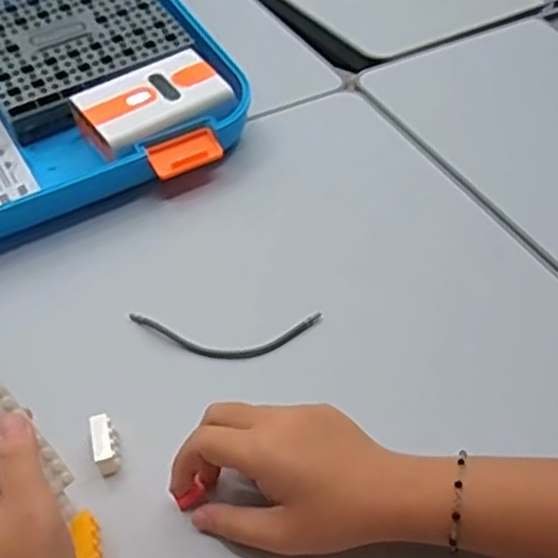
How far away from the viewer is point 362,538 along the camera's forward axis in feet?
1.114

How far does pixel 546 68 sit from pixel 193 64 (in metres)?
0.359

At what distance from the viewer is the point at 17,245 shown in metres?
0.552

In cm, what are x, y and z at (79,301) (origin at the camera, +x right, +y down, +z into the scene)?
(-15.1, 1.9, 56.7)

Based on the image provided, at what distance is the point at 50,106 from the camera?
60.9cm

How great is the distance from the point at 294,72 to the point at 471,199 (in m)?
0.263

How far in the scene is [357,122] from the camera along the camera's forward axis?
0.637 m

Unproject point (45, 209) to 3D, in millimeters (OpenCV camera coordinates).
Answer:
(-169, -48, 557)

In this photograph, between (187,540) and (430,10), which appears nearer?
(187,540)

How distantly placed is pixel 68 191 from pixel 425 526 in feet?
1.214

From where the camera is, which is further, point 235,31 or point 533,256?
point 235,31

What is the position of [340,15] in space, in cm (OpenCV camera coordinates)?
(6.7, -27.0, 78.6)

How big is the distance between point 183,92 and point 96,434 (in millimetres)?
300

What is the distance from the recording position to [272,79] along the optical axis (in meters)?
0.750

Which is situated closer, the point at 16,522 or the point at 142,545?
the point at 16,522

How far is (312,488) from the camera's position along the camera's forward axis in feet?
1.121

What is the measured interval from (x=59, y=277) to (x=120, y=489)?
0.208m

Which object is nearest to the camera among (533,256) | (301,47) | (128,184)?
(533,256)

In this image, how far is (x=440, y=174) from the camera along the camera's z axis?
23.00 inches

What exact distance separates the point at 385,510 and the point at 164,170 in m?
0.340

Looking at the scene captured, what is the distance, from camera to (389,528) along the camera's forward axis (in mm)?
335

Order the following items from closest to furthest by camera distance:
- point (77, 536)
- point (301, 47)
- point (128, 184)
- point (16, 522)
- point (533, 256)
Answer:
point (16, 522), point (77, 536), point (533, 256), point (128, 184), point (301, 47)

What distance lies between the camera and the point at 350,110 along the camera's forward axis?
0.640 meters
